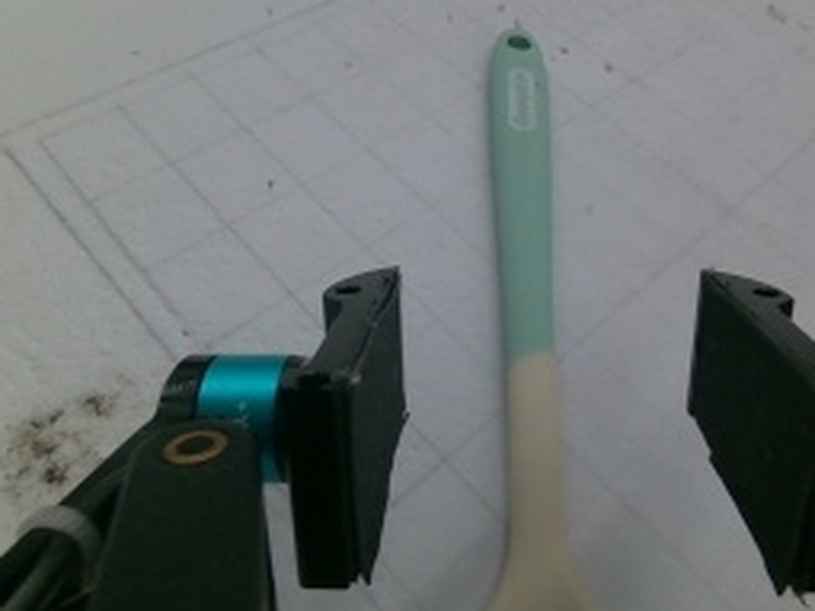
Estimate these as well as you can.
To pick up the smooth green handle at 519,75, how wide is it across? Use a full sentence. From the image, the width of the smooth green handle at 519,75 is estimated at 0.5 inches.
